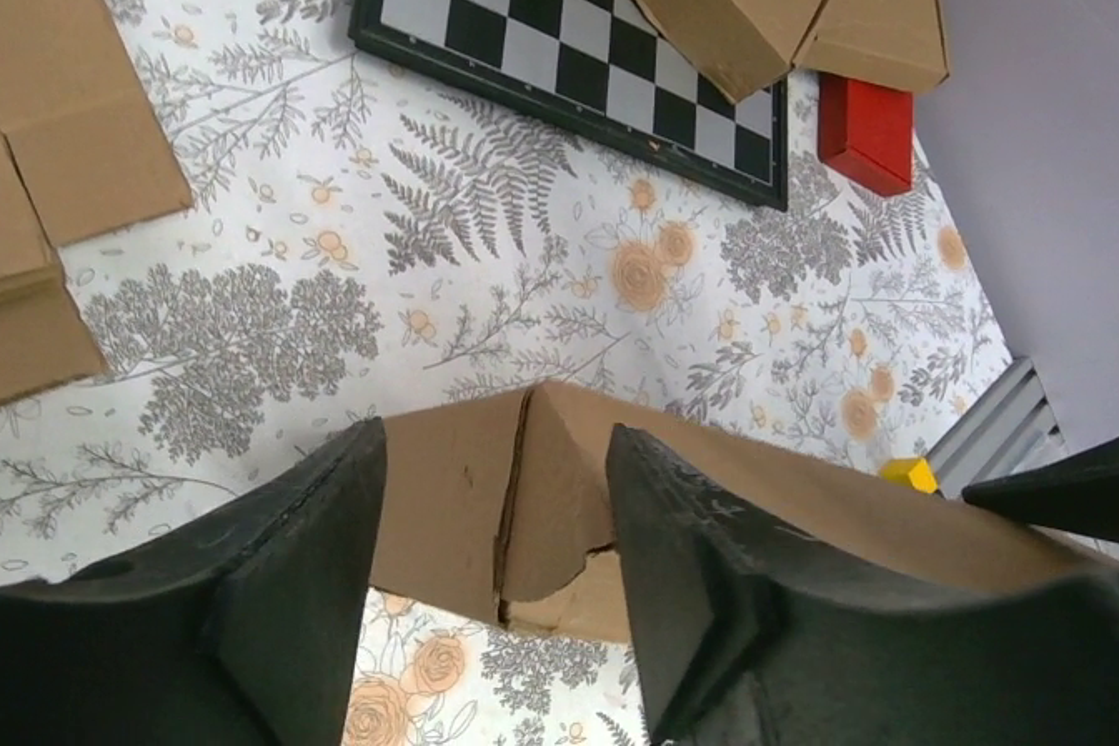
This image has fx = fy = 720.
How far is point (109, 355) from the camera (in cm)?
30.1
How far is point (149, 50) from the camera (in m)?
0.33
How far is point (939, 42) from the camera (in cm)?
55.7
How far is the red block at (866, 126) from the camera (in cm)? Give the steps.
Physical size ≈ 8.1 cm
Endpoints: (864, 186), (868, 83)
Apparent size = sqrt((868 - 864)^2 + (186 - 83)^2) = 103 px
Depth = focal length * physical size / apparent size = 720 * 8.1 / 103 = 56.6 cm
